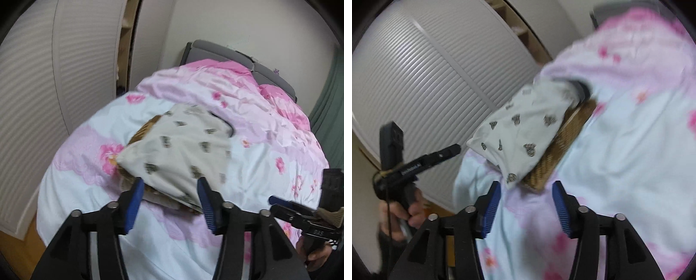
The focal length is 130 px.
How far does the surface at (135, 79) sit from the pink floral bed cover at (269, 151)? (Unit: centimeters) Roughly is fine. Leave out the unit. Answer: 162
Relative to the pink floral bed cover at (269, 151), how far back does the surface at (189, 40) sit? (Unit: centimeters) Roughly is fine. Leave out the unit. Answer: 120
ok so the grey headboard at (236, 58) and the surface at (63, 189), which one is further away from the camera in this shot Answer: grey headboard at (236, 58)
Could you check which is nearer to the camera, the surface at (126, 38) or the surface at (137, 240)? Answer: surface at (137, 240)
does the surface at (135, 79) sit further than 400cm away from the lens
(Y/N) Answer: N
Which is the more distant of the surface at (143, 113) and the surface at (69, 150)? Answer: surface at (143, 113)
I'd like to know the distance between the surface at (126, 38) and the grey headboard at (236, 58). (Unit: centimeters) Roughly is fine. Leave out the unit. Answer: 140
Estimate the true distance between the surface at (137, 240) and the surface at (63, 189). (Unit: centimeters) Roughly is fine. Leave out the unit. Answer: 17
